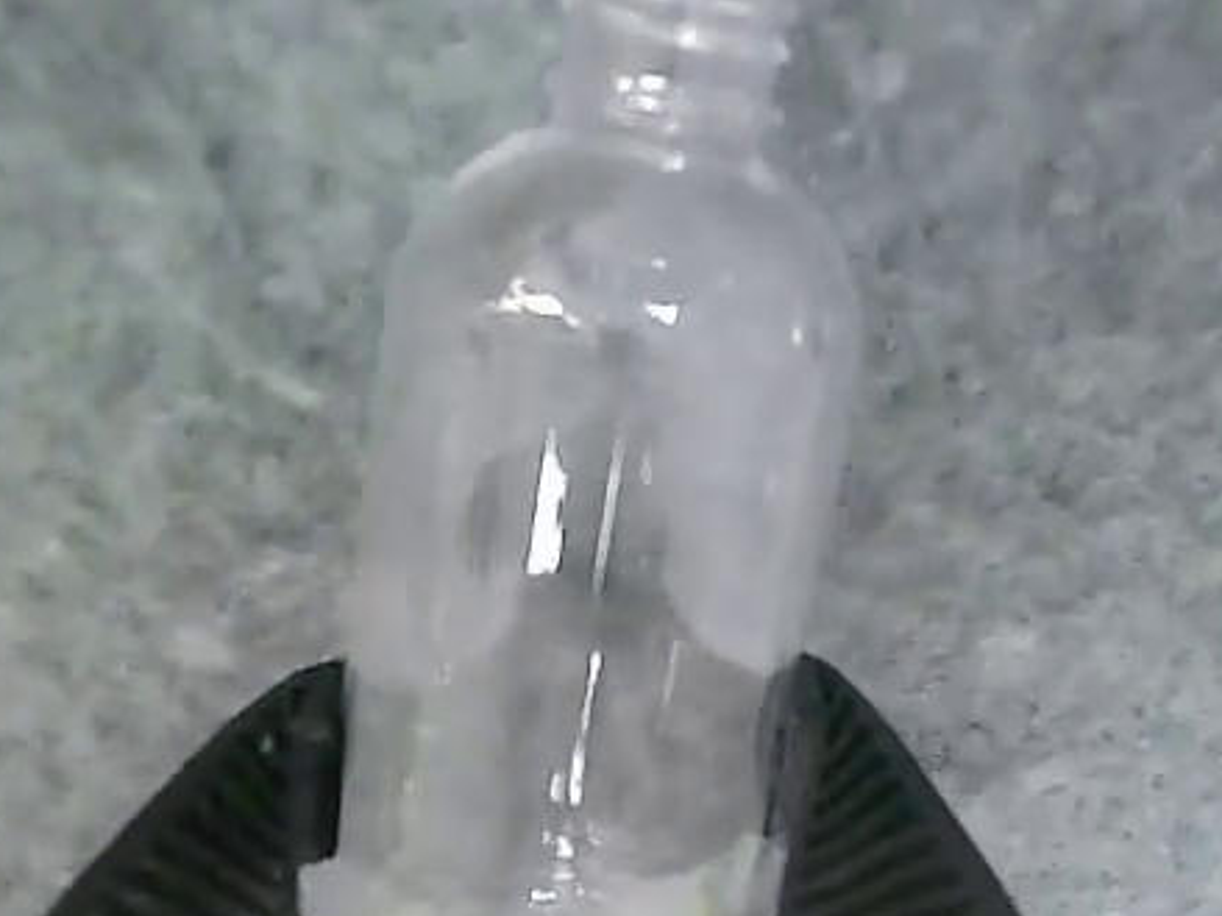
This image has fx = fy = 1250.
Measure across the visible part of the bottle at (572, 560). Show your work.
Actual size ~ 4.8 cm
Opposite edges: (359, 533), (809, 590)
Apparent size = sqrt((809 - 359)**2 + (590 - 533)**2) = 454 px
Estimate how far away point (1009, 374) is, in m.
0.136
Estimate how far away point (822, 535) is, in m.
0.135
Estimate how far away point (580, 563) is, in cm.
12.5
